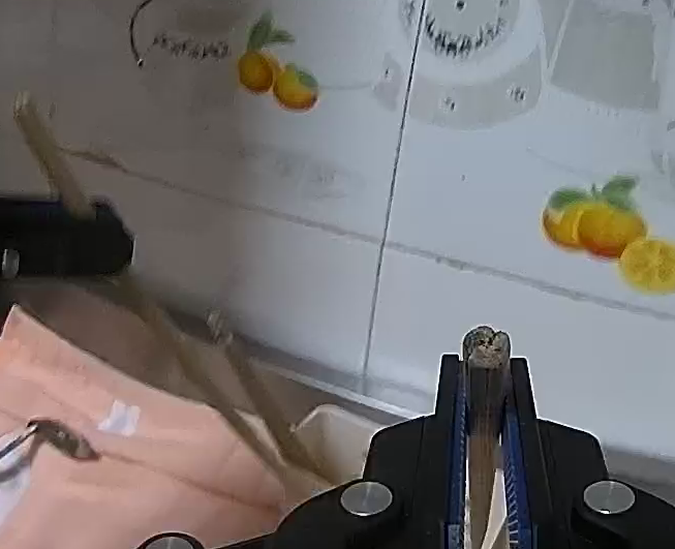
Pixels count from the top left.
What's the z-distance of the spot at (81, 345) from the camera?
56.5 centimeters.

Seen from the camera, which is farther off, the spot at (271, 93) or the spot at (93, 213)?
The spot at (271, 93).

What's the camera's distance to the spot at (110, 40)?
46.4 centimeters.

